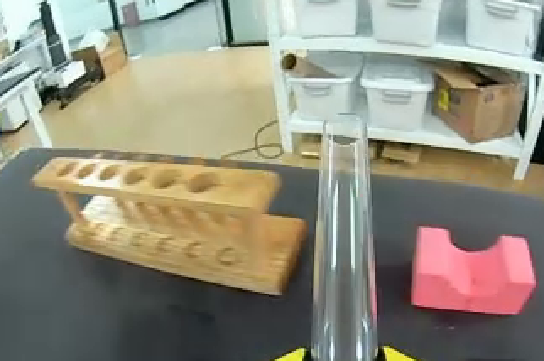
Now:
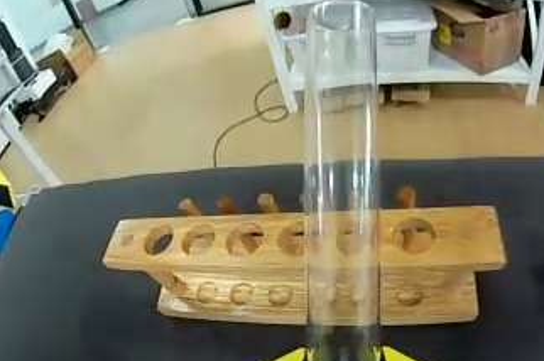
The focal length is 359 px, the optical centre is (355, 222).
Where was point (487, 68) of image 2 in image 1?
[478, 137]
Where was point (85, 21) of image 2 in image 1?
[125, 25]
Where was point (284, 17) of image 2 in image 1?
[291, 59]
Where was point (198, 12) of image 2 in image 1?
[228, 43]
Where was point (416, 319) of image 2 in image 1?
[227, 280]
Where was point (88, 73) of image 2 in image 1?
[116, 76]
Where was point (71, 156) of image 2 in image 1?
[81, 148]
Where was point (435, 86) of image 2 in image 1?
[425, 149]
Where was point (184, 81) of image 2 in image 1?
[199, 105]
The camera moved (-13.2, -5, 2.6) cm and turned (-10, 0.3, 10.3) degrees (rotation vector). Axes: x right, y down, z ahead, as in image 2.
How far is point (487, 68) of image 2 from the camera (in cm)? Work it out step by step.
Match in image 1: (478, 137)
Lens distortion: too large to triangulate
Depth ≈ 136.9 cm
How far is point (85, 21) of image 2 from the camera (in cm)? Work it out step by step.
Match in image 1: (125, 25)
Lens distortion: too large to triangulate
Depth ≈ 294.8 cm
